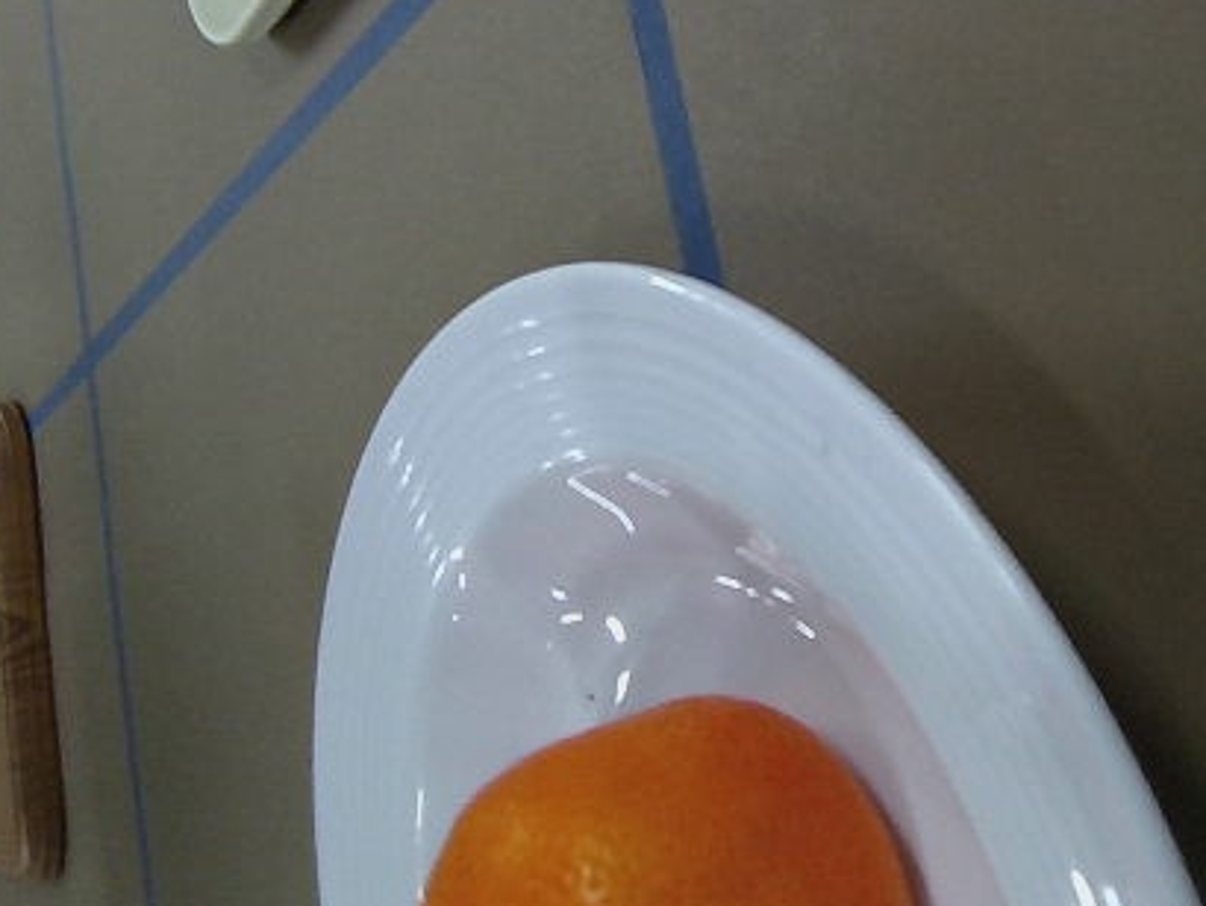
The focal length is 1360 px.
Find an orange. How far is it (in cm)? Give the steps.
Position in the image: (692, 833)
Opposite edges: (451, 835), (889, 835)
Size in the image = 889 - 451 = 438 px
Physical size: about 6.1 cm
Distance from the camera = focal length * physical size / size in the image = 1360 * 6.1 / 438 = 18.9 cm
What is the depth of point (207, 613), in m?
0.452
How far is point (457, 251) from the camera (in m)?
0.312
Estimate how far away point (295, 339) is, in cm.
38.5
